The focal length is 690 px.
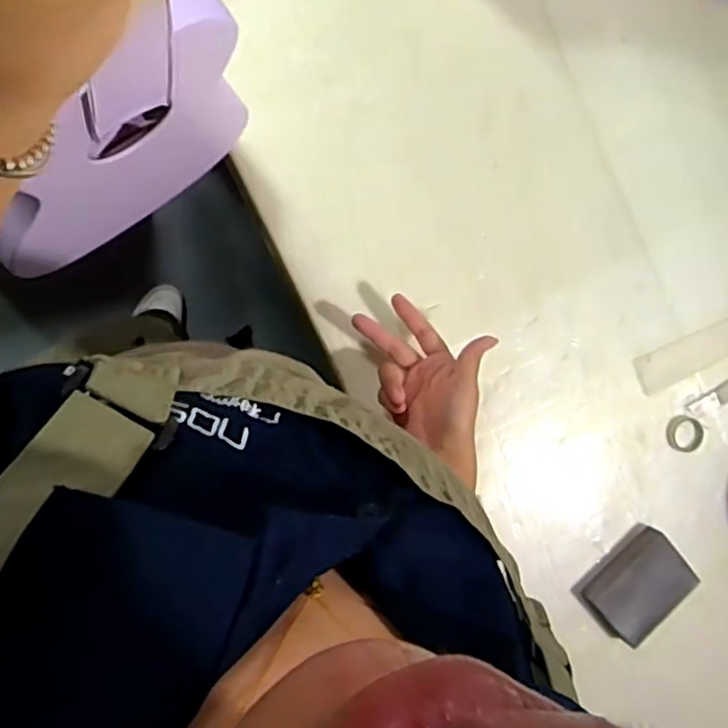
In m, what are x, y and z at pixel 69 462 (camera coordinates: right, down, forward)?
(-0.090, 0.030, 0.210)

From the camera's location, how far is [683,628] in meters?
0.668

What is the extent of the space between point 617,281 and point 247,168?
0.362 m

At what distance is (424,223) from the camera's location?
632 millimetres

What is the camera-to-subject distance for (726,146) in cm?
67.8

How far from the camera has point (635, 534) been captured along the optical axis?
0.667 m

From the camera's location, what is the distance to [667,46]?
67.5 centimetres

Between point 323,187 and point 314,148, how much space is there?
35 millimetres

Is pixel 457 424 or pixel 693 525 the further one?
pixel 693 525

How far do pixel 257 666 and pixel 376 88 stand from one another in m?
0.545

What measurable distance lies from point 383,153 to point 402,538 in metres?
0.432

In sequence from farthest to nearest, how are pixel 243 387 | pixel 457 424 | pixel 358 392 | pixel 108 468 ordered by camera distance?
pixel 358 392 → pixel 457 424 → pixel 243 387 → pixel 108 468

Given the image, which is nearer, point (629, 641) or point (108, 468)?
point (108, 468)

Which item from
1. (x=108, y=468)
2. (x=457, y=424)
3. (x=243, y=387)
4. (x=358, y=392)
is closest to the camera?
(x=108, y=468)

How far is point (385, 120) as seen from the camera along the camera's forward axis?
62.3 centimetres

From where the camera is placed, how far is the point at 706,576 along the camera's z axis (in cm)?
67.7

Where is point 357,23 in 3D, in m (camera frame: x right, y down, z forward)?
(-0.006, -0.305, 0.615)

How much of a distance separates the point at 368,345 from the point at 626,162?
309mm

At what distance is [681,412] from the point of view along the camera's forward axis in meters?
0.672

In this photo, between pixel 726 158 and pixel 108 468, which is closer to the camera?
pixel 108 468

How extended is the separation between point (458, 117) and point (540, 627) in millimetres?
460

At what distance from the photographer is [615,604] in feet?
2.160

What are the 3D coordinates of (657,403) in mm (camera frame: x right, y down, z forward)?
(285, 39, 668)
